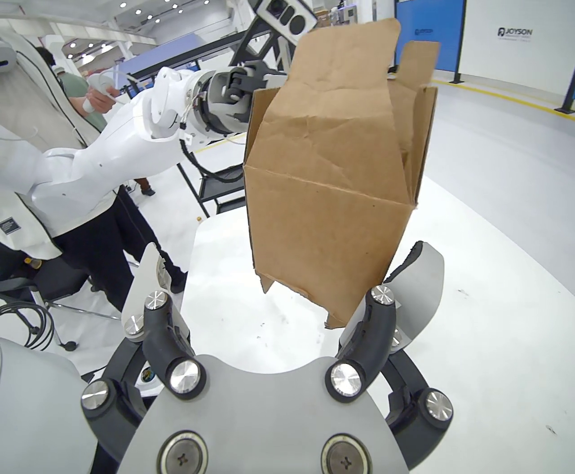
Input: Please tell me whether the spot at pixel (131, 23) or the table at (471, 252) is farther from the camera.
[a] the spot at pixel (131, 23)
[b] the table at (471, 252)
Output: [a]
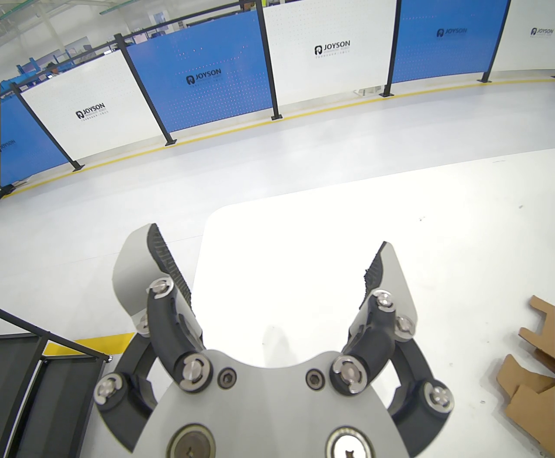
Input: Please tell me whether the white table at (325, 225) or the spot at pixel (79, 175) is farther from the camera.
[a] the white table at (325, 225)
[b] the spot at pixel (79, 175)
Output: [b]
